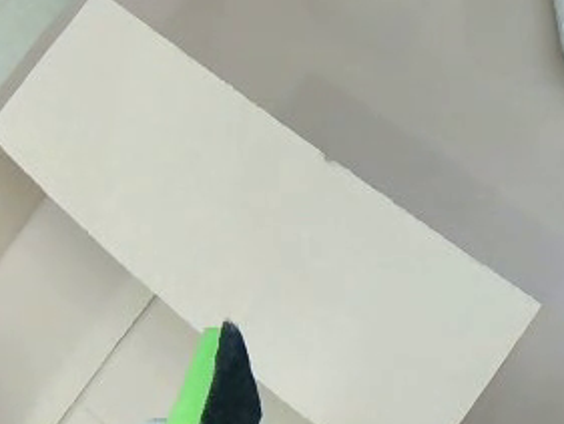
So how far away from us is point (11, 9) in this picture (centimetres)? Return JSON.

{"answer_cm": 171.5}

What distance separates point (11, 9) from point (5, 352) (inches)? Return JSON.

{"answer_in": 55.4}

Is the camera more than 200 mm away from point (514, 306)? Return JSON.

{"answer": true}

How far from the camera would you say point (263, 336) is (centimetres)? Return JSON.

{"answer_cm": 38.9}

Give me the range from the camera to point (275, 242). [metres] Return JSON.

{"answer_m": 0.397}

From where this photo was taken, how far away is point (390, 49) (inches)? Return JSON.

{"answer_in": 20.2}

